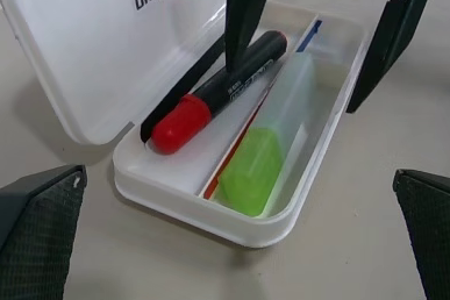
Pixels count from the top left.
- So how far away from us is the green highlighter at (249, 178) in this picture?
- 17.0 cm.
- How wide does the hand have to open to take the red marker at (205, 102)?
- 1.4 cm.
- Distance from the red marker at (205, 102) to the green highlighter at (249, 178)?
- 4.3 cm.
